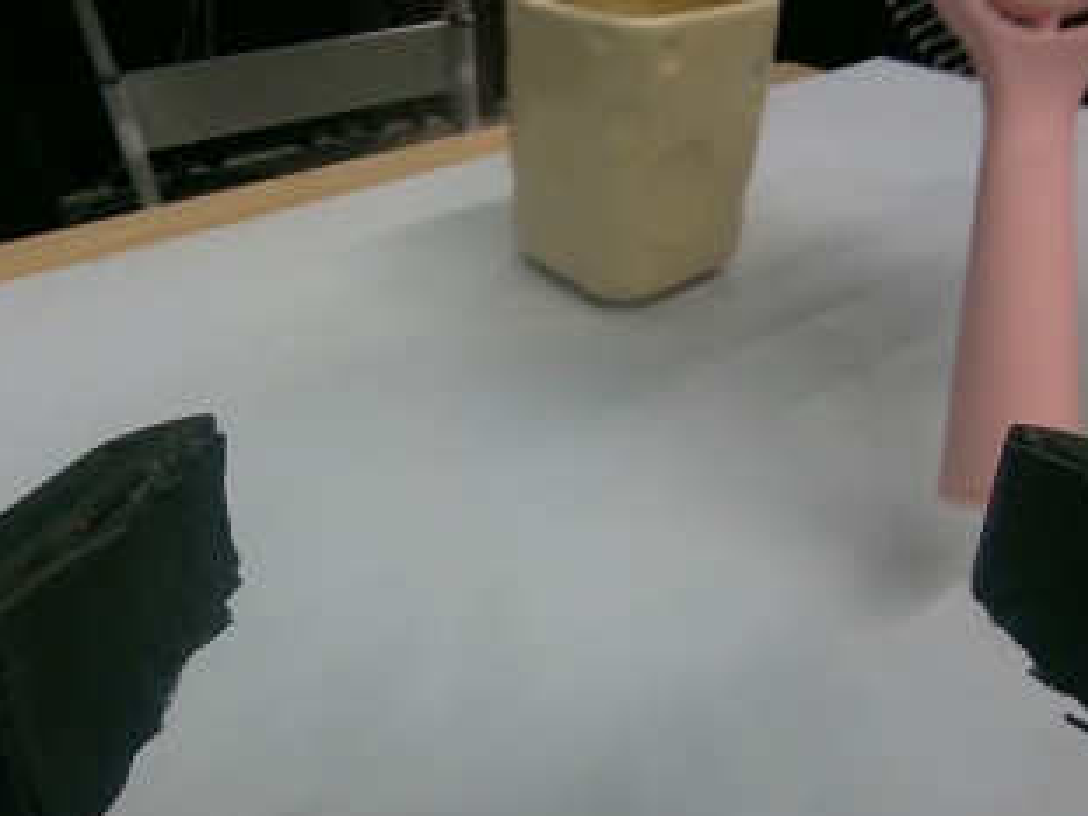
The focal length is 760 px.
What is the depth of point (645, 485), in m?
0.24
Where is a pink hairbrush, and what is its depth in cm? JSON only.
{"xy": [1040, 43], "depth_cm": 18.2}
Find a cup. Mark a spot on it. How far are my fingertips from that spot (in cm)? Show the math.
Where the fingertips would meet: pixel (596, 471), depth ≈ 11.4 cm
Cup: pixel (638, 71), depth ≈ 25.6 cm
Forward = object depth - fingertip depth = 25.6 - 11.4 = 14.2 cm
Right of the fingertips ≈ 2.6 cm
Down from the fingertips ≈ -12.5 cm
Straight-line distance = √(forward² + right² + down²) = √(14.2² + 2.6² + (-12.5)²) = 19.1 cm
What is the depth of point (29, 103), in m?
1.39
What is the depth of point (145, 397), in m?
0.28
